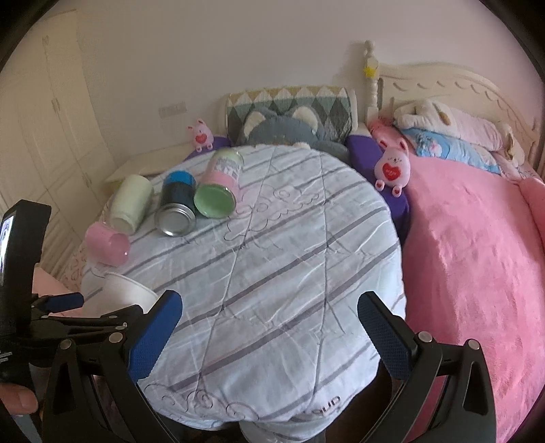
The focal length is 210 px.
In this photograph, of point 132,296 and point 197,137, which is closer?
point 132,296

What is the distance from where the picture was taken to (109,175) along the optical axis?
1613mm

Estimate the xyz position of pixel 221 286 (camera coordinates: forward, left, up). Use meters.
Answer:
(0.233, 0.054, -0.060)

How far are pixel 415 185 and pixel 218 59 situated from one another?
4.093 ft

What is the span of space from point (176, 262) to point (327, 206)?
0.23 metres

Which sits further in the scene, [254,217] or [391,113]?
[391,113]

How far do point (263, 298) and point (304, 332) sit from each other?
0.06m

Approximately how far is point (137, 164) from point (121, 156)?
47.3cm

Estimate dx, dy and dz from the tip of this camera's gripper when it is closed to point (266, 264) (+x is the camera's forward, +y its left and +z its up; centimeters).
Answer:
(11.7, 0.4, 0.0)

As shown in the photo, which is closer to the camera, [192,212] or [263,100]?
[192,212]

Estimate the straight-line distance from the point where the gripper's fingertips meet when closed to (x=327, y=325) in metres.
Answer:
0.09

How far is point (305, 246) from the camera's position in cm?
25.7

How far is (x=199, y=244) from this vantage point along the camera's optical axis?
289 mm

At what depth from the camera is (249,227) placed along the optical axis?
11.69 inches

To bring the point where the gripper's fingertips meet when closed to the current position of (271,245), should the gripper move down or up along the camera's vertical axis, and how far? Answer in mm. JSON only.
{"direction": "up", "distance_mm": 22}

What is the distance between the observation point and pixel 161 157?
1323 mm

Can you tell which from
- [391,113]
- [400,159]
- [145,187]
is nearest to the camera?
[145,187]

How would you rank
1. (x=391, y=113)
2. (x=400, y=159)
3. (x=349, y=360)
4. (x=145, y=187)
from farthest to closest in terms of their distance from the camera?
(x=391, y=113)
(x=400, y=159)
(x=145, y=187)
(x=349, y=360)

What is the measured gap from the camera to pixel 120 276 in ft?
0.57

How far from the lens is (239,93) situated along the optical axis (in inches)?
39.65

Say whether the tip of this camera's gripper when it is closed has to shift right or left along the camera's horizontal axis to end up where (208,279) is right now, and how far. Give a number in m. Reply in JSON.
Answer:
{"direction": "left", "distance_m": 0.073}

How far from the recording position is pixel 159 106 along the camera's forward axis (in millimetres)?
1204

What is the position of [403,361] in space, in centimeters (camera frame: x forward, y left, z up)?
(5.8, -5.2, -4.9)

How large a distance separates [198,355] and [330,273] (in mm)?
165

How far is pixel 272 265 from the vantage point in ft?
0.80

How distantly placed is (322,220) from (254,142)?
2.562ft

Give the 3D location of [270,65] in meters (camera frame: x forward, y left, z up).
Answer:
(0.919, -0.010, 0.961)
